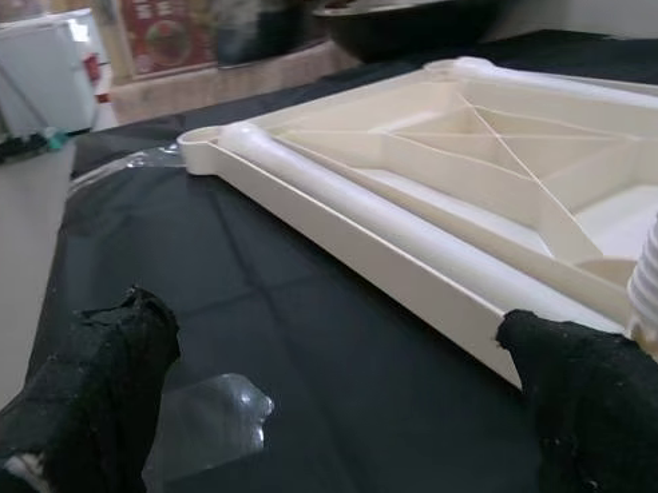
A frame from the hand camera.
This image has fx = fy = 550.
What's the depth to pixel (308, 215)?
Roughly 14.9 in

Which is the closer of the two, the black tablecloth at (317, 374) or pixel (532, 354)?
Pixel (532, 354)

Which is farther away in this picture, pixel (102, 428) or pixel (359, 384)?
Pixel (359, 384)

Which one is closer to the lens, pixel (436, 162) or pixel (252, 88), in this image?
Pixel (436, 162)

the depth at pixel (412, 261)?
Roughly 11.3 in

